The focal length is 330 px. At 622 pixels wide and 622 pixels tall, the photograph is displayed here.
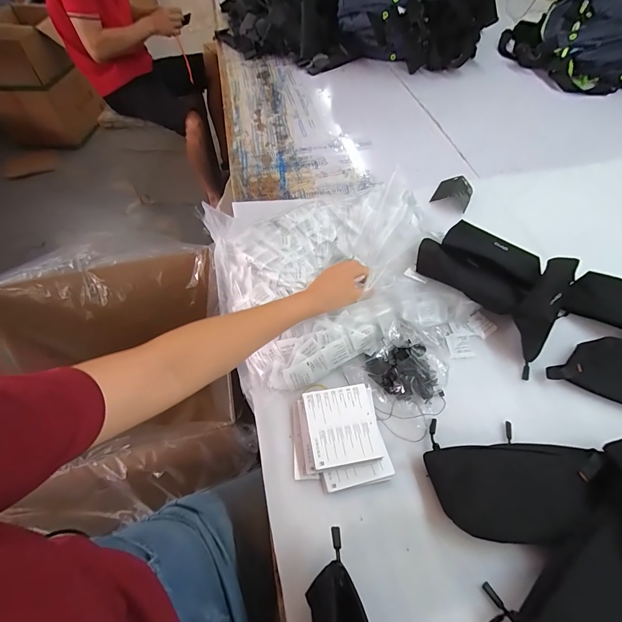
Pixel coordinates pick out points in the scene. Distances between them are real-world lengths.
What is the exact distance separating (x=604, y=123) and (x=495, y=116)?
0.342 metres

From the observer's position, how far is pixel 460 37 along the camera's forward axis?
119.4 cm

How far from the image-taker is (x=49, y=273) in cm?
85.6

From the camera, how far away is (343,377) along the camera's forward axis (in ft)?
1.674

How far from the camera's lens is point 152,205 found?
6.449ft

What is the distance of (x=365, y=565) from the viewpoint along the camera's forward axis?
1.269ft

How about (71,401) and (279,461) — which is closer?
(71,401)

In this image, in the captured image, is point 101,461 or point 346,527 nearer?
point 346,527

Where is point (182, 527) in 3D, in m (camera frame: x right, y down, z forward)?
(-0.172, 0.289, 0.445)

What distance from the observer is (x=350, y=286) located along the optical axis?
20.45 inches

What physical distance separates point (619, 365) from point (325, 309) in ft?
1.455

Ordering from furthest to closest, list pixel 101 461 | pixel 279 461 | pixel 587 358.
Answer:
1. pixel 101 461
2. pixel 587 358
3. pixel 279 461

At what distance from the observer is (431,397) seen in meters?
0.493

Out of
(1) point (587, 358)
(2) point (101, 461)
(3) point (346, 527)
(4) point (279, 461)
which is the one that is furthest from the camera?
(2) point (101, 461)

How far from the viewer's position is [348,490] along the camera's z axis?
1.407 ft

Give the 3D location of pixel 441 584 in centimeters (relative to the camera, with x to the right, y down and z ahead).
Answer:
(14.7, 30.8, 37.5)

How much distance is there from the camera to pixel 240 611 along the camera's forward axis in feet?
1.303

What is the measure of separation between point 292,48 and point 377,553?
59.38 inches

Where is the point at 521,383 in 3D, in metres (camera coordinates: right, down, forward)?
(0.326, 0.112, 0.515)

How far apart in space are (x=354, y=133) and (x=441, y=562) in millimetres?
1279

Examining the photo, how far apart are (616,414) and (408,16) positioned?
1282mm

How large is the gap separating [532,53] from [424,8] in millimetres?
437

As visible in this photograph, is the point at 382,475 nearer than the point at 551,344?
Yes
